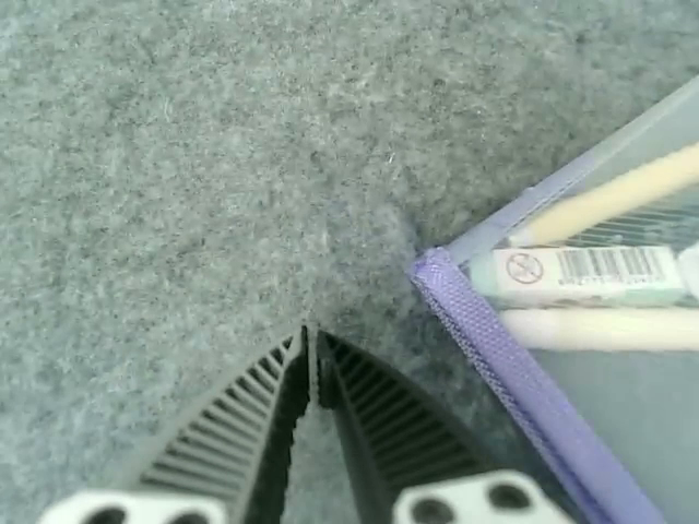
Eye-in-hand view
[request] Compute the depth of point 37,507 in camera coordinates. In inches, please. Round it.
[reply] 6 inches
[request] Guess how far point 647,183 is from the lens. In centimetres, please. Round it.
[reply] 15 centimetres
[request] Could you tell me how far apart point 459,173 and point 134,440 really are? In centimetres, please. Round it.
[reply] 13 centimetres
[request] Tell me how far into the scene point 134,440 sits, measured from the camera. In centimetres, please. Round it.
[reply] 15 centimetres
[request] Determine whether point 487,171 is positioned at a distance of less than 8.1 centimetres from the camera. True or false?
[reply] false
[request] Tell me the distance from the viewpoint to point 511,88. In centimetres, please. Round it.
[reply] 18 centimetres
